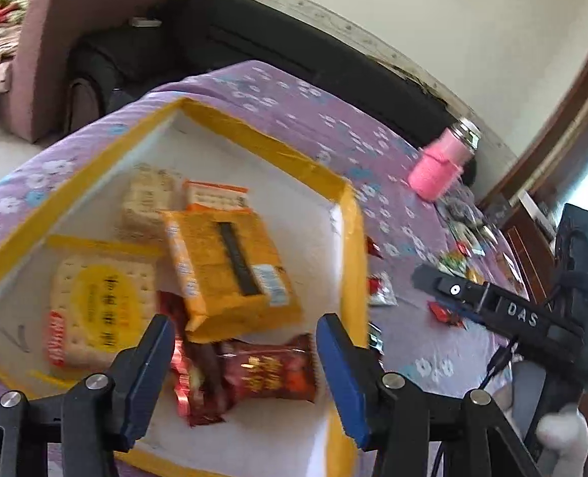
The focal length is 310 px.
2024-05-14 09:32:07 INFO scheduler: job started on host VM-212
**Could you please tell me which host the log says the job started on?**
VM-212

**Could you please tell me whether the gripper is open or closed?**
The gripper is open.

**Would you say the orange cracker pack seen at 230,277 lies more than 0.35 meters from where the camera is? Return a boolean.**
false

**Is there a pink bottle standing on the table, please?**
Yes, there is a pink bottle on the table.

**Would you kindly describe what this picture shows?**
A white box with a yellow rim holds several packaged items on a purple flowered tablecloth, with black gripper fingers in front, another black robotic device at the right, and a pink bottle and small items further back.

